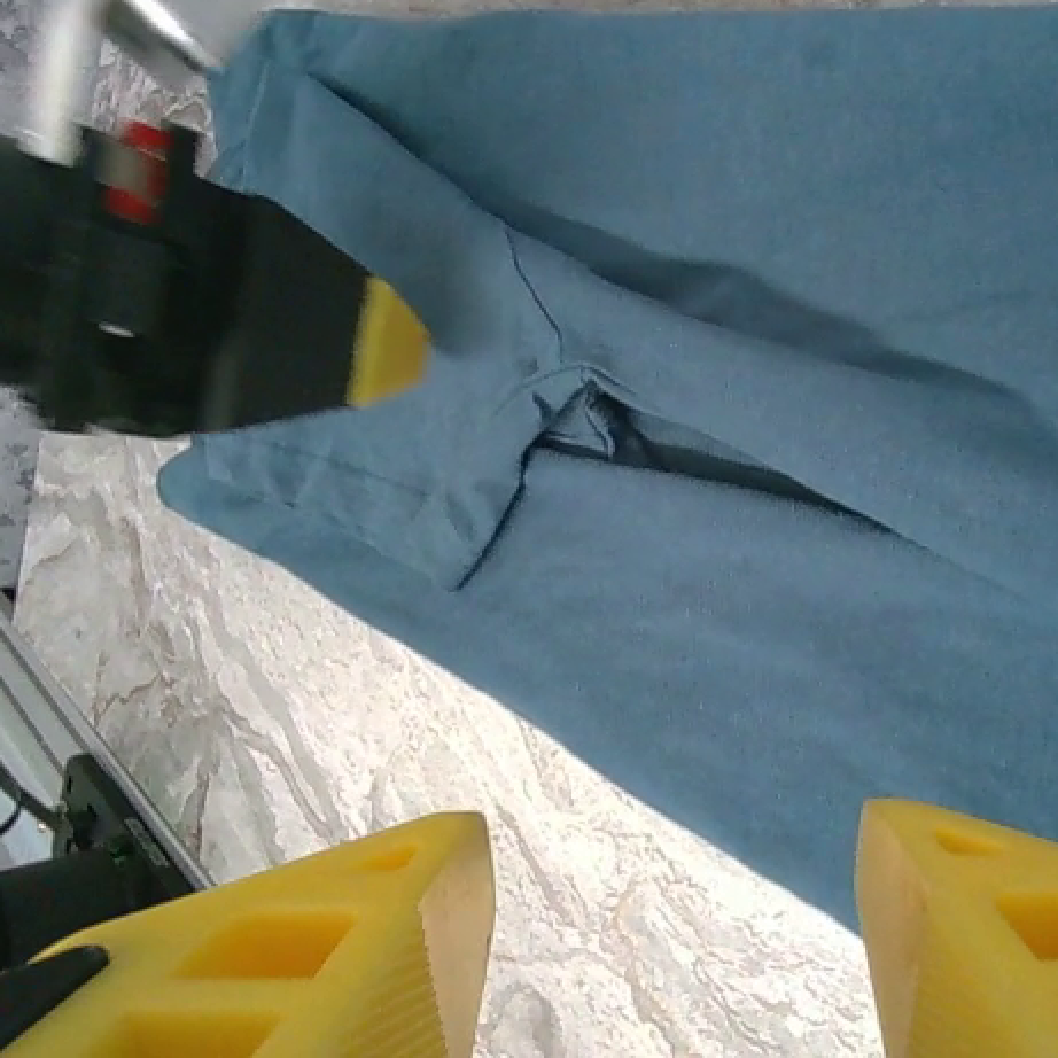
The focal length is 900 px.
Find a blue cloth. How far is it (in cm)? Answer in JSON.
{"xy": [898, 421], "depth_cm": 20.7}
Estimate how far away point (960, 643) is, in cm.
20.0
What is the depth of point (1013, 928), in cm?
7.0
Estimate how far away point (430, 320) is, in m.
0.296
